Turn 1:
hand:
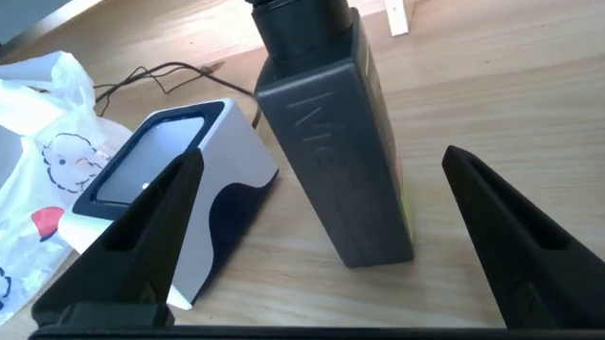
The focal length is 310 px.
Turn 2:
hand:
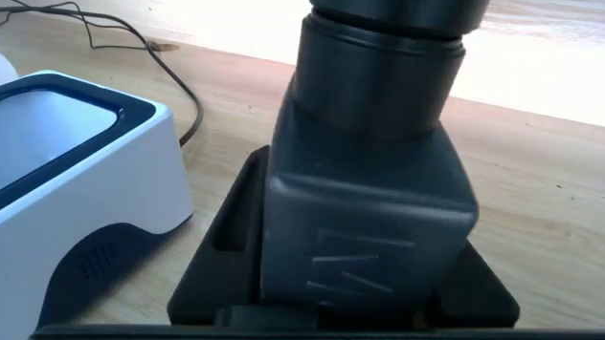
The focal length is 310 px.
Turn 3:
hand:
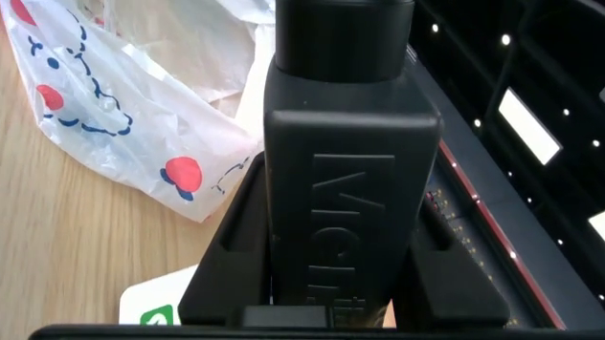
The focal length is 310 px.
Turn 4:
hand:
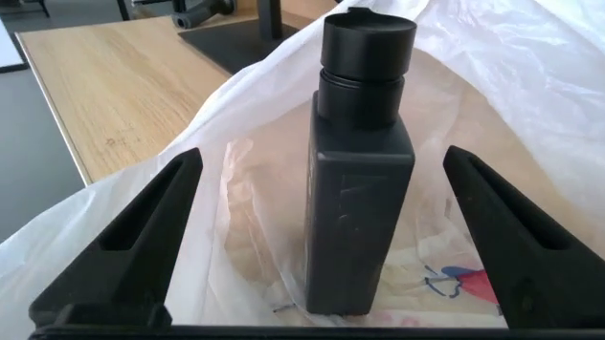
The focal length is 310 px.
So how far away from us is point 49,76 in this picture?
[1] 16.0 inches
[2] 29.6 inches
1
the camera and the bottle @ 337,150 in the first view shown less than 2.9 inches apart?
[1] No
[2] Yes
1
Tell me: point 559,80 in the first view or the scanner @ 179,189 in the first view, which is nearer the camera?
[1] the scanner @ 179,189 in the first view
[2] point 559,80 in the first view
1
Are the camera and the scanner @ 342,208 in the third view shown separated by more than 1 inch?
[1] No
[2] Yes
2
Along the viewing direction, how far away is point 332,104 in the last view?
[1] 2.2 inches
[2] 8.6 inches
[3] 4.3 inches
3
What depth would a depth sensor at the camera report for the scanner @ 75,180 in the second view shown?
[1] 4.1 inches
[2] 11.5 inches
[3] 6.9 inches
1
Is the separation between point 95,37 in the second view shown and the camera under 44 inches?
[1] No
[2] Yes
2
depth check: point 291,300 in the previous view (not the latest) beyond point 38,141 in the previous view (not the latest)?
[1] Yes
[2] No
2
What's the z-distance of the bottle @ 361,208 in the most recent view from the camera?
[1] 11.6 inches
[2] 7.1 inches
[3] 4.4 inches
3
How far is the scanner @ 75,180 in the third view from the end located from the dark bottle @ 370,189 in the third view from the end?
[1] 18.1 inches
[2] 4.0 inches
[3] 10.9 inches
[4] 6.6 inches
2
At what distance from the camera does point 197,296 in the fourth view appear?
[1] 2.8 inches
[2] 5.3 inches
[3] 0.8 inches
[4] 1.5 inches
2
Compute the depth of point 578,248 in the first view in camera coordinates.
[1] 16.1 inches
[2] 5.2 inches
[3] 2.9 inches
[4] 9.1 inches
3
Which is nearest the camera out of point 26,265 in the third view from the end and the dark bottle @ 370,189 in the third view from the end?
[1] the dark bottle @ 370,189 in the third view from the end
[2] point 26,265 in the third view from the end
1
